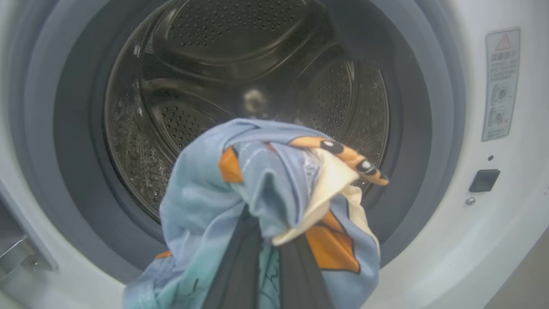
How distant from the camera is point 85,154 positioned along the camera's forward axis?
0.166 m

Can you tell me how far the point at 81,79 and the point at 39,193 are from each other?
0.081 metres

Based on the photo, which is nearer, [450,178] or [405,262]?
[450,178]

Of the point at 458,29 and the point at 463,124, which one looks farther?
the point at 463,124

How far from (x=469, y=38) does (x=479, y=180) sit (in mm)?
122

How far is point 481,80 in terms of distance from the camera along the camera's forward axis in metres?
0.138

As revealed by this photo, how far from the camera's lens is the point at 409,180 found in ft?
0.603

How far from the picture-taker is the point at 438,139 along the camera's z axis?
6.05 inches

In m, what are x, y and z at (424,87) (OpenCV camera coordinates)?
(0.101, -0.042, 0.139)

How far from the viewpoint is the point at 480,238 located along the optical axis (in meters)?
0.198

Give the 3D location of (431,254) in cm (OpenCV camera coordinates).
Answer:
(16.4, 10.8, 21.3)

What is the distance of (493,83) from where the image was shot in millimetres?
140

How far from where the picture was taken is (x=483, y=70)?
0.135 metres

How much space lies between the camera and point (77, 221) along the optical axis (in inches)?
5.99

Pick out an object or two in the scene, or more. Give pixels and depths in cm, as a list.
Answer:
- washing machine (454, 223): 19.7 cm
- smooth grey gasket (412, 128): 17.0 cm

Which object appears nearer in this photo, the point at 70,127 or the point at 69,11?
the point at 69,11

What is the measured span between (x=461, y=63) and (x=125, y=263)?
0.299 metres

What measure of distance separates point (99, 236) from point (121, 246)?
0.025 metres
